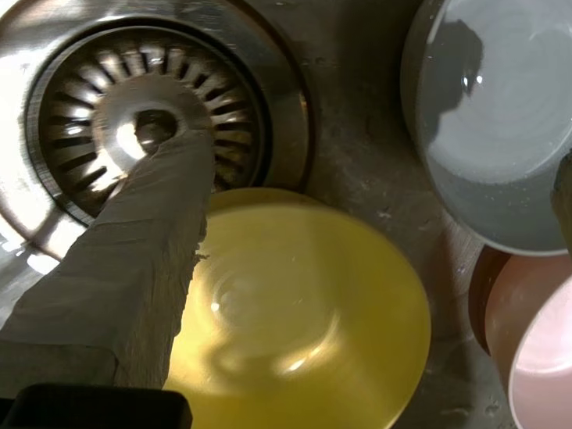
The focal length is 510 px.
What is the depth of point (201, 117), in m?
0.178
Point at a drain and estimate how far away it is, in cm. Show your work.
Pixel: (139, 84)
Opposite edges: (28, 140), (253, 91)
Span in the image = sqrt((253 - 28)^2 + (140 - 91)^2) = 230 px
Physical span ≈ 7.5 cm
Distance from the camera = focal length * physical span / span in the image = 510 * 7.5 / 230 = 16.6 cm
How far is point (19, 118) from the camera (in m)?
0.162
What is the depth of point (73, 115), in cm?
16.7
